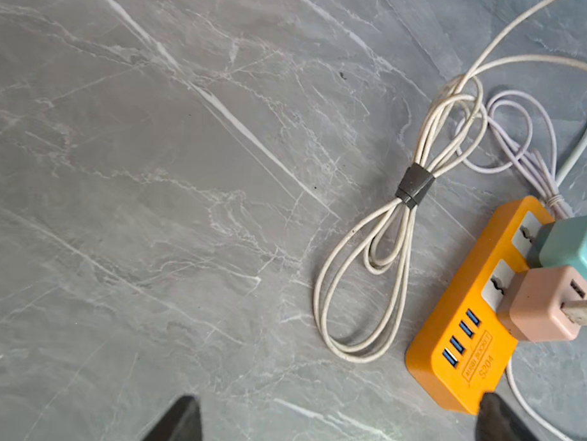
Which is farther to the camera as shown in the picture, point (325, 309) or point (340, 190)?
point (340, 190)

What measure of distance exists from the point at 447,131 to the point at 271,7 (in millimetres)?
173

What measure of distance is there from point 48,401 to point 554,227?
1.081 feet

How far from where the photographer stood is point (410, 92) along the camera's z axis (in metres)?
0.348

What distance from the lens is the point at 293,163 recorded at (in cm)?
30.4

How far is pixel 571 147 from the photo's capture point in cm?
39.0

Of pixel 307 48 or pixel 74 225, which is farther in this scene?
pixel 307 48

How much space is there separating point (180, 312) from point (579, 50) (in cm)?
47.1

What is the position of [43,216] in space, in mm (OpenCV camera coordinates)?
(-136, -4, 256)

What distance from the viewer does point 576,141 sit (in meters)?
0.395

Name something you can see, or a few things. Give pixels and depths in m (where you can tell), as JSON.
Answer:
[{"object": "teal adapter", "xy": [573, 247], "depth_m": 0.270}, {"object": "white cable", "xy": [405, 223]}, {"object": "pink adapter", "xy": [547, 305], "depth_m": 0.251}, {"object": "orange power strip", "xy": [465, 335], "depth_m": 0.279}]

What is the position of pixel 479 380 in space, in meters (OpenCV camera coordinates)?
(0.120, 0.095, 0.274)

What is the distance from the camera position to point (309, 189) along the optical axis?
0.995 ft

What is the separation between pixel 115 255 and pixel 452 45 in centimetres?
32.2

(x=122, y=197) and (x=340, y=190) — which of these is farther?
(x=340, y=190)

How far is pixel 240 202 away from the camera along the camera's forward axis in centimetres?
28.8

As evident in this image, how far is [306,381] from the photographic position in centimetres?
27.6

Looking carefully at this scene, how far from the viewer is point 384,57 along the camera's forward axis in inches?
13.70
